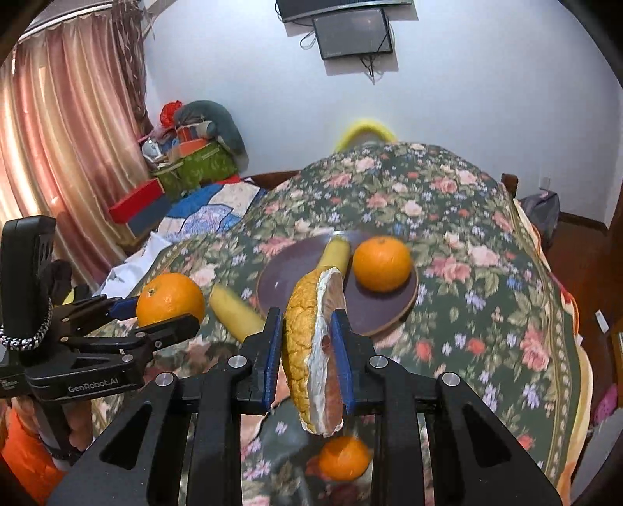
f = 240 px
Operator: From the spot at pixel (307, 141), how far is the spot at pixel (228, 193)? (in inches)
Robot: 28.5
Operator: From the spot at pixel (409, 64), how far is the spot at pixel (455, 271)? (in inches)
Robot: 50.5
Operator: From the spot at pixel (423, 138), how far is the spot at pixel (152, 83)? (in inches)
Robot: 87.2
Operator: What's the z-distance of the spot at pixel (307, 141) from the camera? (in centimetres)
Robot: 143.2
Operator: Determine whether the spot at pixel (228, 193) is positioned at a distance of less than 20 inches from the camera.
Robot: No.
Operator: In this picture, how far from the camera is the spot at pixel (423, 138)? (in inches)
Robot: 45.3
